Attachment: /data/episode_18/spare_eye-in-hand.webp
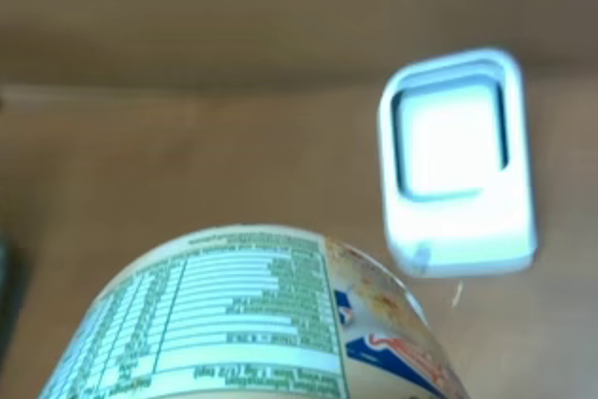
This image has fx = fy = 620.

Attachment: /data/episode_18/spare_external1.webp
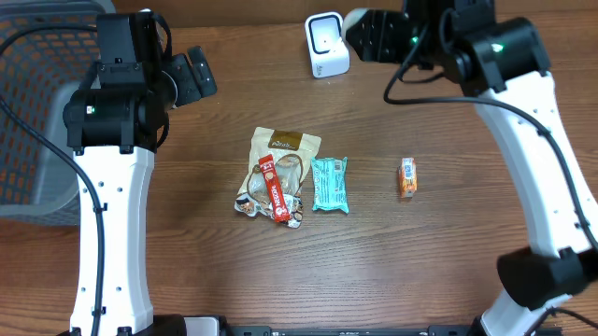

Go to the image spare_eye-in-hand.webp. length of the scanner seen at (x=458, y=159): 14.6 centimeters
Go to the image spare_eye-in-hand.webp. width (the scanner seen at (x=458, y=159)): 9.2 centimeters
